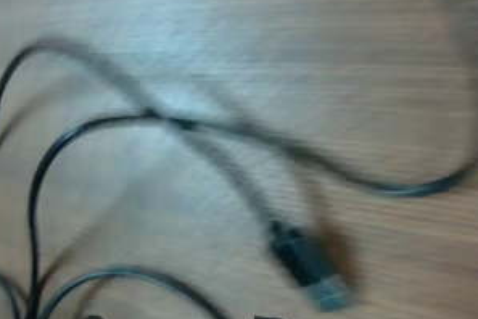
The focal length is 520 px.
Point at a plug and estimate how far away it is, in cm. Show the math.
Pixel: (296, 250)
Edges: (274, 223), (342, 307)
Apparent size = sqrt((342 - 274)^2 + (307 - 223)^2) = 108 px
Actual size ≈ 3.5 cm
Depth = focal length * actual size / apparent size = 520 * 3.5 / 108 = 16.9 cm
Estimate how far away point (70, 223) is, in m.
0.230
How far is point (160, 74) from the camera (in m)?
0.208
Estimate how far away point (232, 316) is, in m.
0.189
